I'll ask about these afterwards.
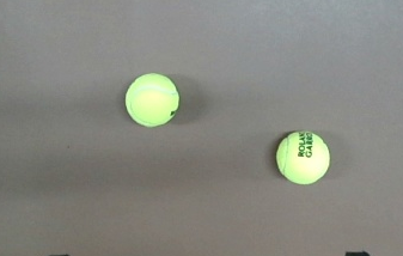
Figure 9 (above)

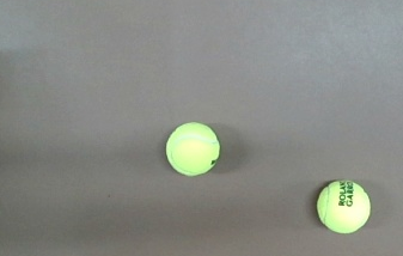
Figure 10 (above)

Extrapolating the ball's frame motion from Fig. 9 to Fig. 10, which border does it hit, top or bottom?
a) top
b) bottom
b

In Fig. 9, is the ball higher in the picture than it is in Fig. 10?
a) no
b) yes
b

